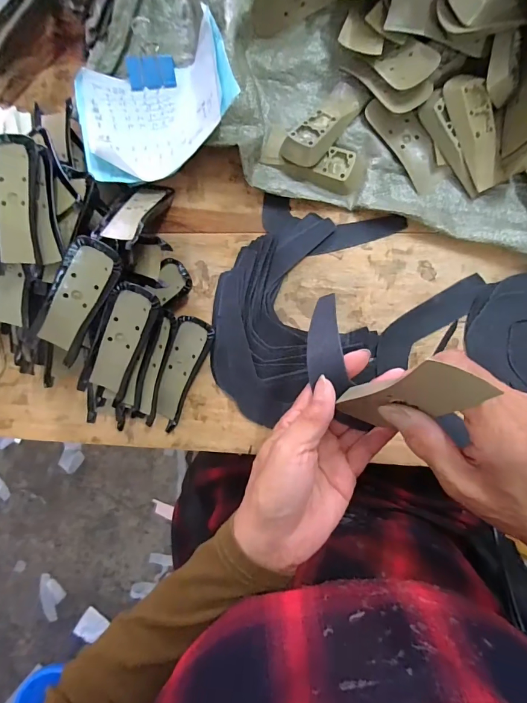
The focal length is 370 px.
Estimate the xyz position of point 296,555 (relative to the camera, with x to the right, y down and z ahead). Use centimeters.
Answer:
(2.1, 13.3, 24.0)

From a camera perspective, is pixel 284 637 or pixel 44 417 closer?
pixel 284 637

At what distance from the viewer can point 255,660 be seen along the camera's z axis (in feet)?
0.635

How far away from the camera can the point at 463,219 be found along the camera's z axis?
369 millimetres

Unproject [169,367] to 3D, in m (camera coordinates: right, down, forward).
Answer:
(-0.098, 0.017, 0.387)

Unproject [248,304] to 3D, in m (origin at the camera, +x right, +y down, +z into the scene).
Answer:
(-0.016, -0.048, 0.381)

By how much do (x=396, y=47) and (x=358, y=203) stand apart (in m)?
0.151

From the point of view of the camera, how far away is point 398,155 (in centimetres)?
38.2

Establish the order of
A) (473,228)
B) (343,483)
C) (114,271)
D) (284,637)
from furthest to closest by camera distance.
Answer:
(473,228), (114,271), (343,483), (284,637)

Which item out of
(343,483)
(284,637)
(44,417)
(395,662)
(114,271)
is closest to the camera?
(395,662)

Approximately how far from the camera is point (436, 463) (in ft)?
0.697

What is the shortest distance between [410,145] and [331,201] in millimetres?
97

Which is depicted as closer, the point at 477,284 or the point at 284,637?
the point at 284,637

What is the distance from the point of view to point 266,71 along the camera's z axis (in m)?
0.397

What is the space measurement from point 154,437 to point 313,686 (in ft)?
0.877

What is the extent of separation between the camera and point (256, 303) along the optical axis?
0.383 meters

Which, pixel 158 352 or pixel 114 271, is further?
pixel 158 352

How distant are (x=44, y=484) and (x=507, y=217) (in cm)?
129.5

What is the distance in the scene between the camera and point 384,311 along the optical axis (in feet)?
1.244

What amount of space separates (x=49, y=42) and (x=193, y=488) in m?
0.595

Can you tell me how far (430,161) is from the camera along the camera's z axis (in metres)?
0.380

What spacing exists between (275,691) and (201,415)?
0.243 meters

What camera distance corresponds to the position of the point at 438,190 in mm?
381
